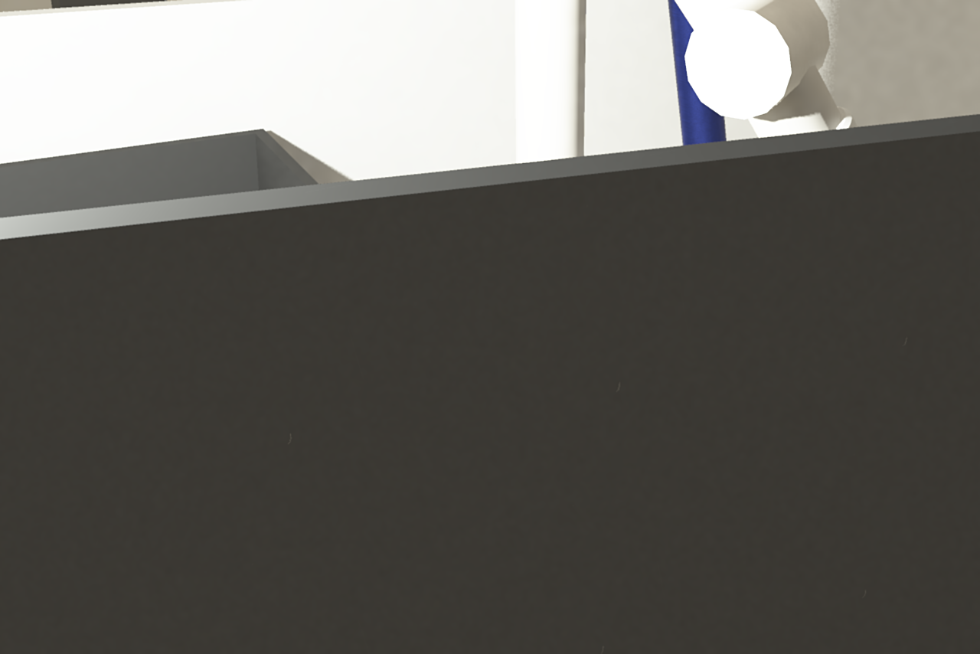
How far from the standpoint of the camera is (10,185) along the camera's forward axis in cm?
146.8

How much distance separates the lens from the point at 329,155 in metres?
1.64

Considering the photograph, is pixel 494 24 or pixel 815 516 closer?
pixel 815 516

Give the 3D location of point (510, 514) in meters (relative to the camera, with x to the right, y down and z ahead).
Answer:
(0.009, 0.082, 0.625)

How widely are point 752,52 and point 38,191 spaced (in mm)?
845

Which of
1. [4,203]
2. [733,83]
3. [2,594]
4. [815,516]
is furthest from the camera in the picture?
[4,203]

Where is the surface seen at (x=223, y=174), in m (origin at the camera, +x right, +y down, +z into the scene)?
(-0.291, -0.166, 1.564)

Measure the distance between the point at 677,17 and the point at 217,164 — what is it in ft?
1.85

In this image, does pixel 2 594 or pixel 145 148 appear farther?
pixel 145 148

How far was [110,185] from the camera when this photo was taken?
151.4cm

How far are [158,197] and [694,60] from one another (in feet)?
2.53

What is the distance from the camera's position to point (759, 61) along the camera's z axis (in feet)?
3.05

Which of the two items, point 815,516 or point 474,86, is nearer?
point 815,516

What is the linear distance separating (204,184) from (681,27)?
1.911 ft

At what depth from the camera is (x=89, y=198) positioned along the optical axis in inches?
59.46

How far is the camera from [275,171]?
59.68 inches

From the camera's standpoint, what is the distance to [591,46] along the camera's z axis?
1.69 meters

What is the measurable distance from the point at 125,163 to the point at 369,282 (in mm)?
1027

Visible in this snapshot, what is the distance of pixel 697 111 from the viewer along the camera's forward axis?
50.30 inches

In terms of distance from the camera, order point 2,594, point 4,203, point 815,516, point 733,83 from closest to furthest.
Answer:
point 2,594 → point 815,516 → point 733,83 → point 4,203

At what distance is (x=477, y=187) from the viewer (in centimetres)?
55.1

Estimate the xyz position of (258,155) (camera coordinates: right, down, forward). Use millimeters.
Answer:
(-252, -187, 1565)

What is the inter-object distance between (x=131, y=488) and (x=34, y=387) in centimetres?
5.8
